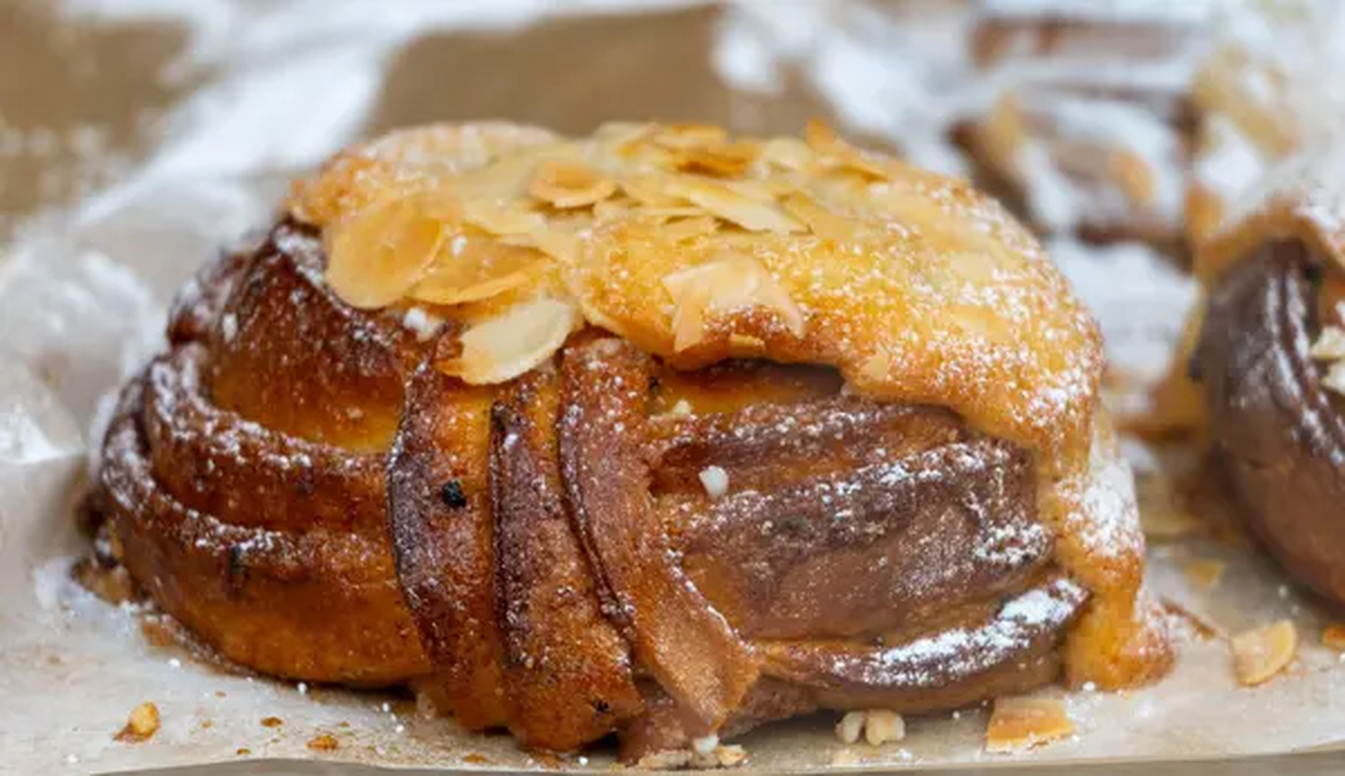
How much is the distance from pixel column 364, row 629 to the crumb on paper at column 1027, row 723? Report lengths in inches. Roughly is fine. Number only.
3
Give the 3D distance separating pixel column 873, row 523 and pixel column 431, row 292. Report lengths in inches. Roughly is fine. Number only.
2
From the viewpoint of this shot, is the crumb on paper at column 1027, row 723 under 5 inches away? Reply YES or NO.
NO
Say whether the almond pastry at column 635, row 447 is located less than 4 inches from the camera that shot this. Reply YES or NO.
NO
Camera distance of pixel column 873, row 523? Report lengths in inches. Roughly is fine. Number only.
9
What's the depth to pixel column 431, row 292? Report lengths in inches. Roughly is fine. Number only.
9
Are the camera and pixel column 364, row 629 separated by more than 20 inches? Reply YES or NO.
NO
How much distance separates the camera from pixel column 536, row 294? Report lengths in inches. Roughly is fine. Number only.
9
